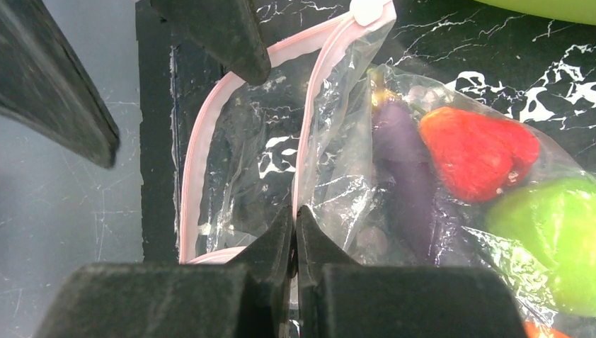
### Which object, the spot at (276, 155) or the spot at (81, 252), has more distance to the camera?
spot at (81, 252)

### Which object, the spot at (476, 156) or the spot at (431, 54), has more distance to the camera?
spot at (431, 54)

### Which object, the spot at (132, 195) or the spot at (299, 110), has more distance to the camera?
spot at (132, 195)

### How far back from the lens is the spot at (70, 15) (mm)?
490

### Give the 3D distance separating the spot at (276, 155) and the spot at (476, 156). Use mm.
180

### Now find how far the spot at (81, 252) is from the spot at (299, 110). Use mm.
324

